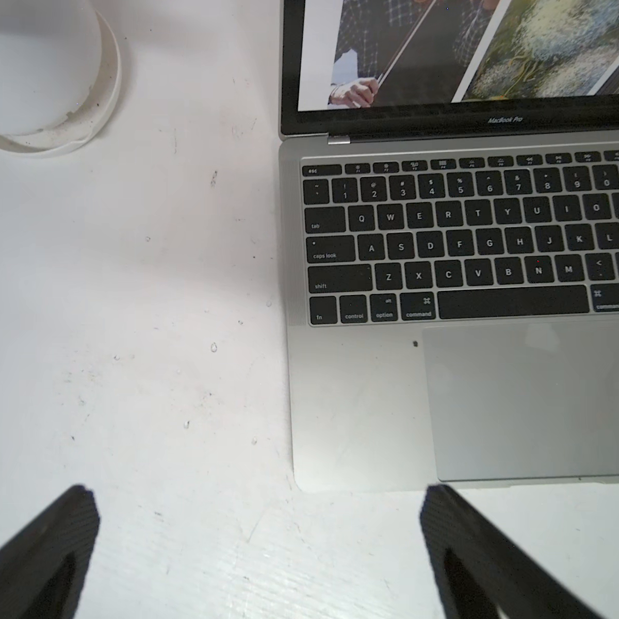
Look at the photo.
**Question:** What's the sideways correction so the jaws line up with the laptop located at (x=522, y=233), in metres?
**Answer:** right 0.171

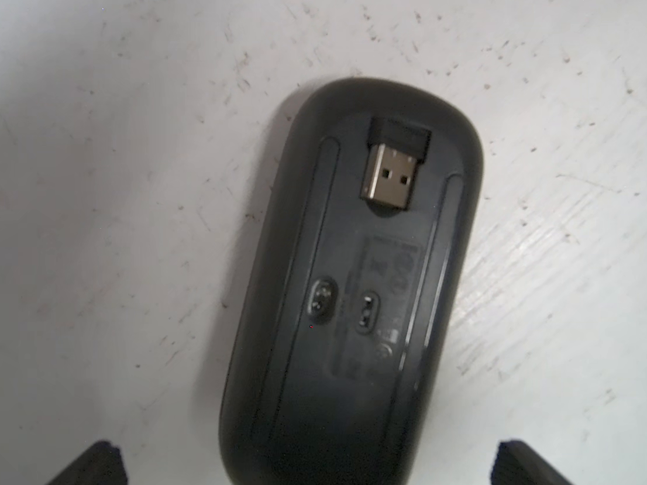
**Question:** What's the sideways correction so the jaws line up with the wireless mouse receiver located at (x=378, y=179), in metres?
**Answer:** right 0.017

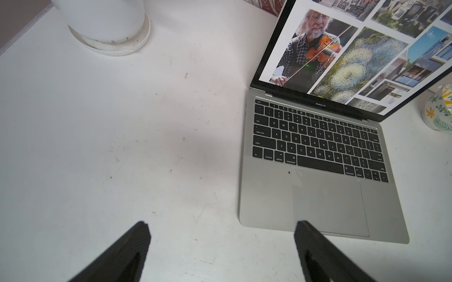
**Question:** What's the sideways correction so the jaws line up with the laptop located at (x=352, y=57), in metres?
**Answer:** right 0.199

